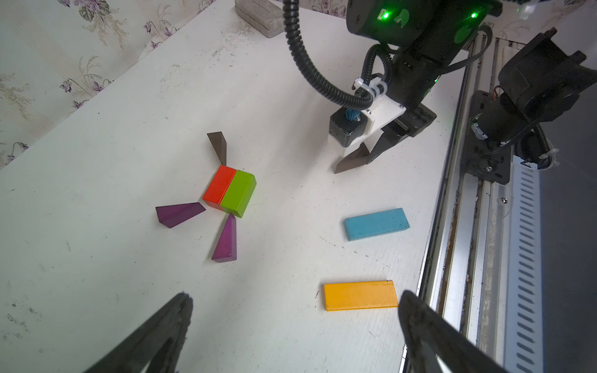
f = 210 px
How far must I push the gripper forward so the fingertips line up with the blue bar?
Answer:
18.9 cm.
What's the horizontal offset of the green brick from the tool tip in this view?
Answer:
Left 8.8 cm.
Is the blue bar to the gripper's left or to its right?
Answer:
Right.
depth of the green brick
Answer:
30.9 cm.
